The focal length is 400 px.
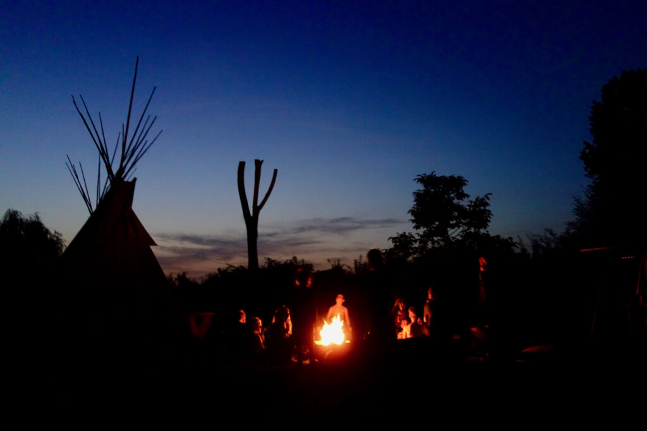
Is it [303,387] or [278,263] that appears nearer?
[303,387]

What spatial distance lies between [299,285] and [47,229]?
12.1m

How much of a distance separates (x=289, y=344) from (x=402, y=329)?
9.04 ft

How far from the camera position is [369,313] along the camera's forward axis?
458 centimetres

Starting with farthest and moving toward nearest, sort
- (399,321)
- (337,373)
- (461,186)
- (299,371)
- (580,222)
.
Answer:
(580,222) → (461,186) → (399,321) → (299,371) → (337,373)

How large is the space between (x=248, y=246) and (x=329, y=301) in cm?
352

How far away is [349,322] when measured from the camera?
6883mm

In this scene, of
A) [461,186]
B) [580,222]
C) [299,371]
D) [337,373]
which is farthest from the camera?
[580,222]

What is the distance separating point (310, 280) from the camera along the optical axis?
6.30 meters

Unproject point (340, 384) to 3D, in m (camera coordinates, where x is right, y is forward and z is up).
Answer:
(0.18, 4.32, -1.82)

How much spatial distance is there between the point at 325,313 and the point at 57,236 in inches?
394

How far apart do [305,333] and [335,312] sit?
1.05 m

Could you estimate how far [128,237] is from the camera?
631 centimetres

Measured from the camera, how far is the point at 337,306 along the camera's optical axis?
7117 mm

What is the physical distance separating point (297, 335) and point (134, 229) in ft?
10.2

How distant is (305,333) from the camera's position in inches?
243

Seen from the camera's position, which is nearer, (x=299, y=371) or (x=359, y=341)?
(x=359, y=341)

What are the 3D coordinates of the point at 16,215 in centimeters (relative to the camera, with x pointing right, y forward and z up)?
(-1047, 1370, 1)

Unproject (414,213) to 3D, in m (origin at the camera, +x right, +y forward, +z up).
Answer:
(3.04, 13.50, 0.07)

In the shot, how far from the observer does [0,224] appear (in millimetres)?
13477

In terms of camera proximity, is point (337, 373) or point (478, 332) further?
point (478, 332)

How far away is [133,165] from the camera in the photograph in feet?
23.0

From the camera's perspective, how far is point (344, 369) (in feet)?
14.4
